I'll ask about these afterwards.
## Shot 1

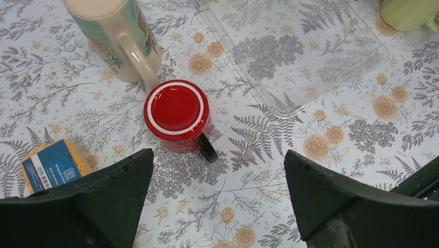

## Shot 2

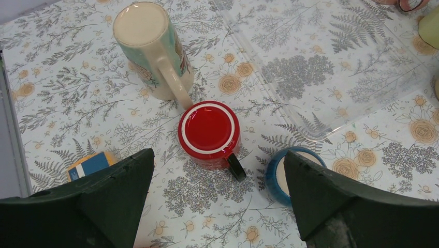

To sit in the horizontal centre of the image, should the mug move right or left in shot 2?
right

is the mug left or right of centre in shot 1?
left

